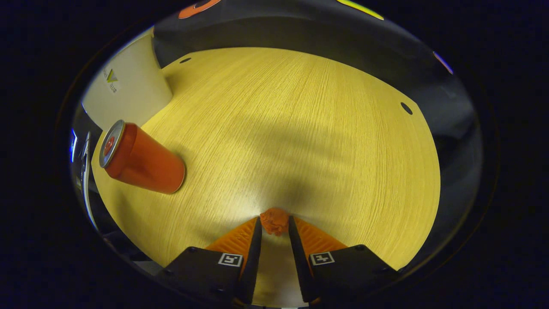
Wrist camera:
d_depth(the wooden table at pixel <300, 120>, the small orange crumpled paper at pixel <274, 224>) - 6.6 centimeters
dist the wooden table at pixel <300, 120> to the small orange crumpled paper at pixel <274, 224> - 16.0 centimeters
camera range to pixel <378, 220> - 13.7 centimeters
pixel <212, 218> camera distance - 13.6 centimeters
pixel <212, 218> to pixel <281, 57> dist - 44.0 centimeters
pixel <245, 191> to pixel <297, 259> dist - 10.2 centimeters
